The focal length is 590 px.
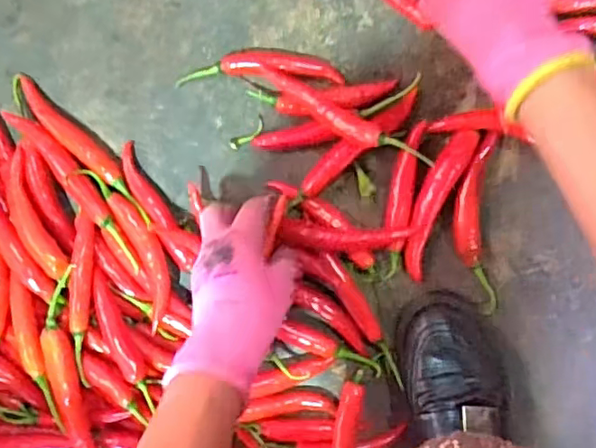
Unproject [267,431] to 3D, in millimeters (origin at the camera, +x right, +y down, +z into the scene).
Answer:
(-27, 187, 529)

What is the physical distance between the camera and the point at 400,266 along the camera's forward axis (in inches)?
20.18

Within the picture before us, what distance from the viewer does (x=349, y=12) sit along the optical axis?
0.494m

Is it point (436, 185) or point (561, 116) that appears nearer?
point (561, 116)

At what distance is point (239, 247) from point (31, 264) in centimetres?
20.5

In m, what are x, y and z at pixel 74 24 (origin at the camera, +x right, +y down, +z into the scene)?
(-0.192, -0.171, 0.506)

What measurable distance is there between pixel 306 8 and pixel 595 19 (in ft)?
0.769

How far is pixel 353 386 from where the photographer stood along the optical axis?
51.5 cm

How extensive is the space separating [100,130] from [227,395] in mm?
279

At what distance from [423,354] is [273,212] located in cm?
17.4

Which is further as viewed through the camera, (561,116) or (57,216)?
(57,216)

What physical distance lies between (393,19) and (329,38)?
0.055 m

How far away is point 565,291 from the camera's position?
1.667 feet

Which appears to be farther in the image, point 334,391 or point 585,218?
point 334,391

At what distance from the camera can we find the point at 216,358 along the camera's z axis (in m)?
0.375

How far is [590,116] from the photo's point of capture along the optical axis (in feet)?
0.999

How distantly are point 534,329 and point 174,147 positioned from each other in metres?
0.354

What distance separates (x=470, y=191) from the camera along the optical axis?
1.596 feet

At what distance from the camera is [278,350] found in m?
0.526

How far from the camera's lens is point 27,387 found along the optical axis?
0.521 metres

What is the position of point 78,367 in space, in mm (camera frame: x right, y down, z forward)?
(-185, 120, 494)
